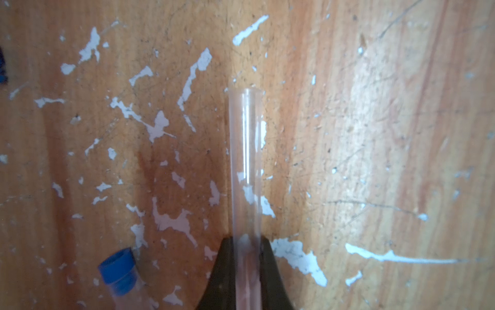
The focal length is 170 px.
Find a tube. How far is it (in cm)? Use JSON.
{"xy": [246, 214], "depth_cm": 9.2}
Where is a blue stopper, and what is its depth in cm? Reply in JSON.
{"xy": [116, 267], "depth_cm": 10.0}
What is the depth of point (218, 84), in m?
0.09
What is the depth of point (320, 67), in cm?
7.9
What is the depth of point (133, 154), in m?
0.10
